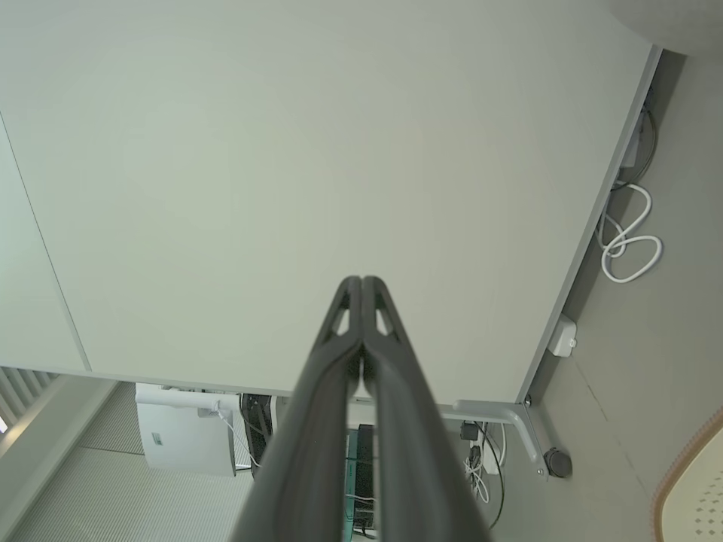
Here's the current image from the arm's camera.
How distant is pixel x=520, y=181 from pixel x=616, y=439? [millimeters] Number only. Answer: 545
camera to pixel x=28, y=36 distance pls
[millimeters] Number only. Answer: 585
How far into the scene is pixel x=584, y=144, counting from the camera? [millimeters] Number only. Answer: 660
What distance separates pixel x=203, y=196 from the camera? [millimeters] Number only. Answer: 730
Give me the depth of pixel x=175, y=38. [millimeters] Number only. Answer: 589
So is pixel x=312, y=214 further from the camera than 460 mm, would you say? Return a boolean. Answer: True
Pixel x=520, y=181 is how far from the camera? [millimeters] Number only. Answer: 698
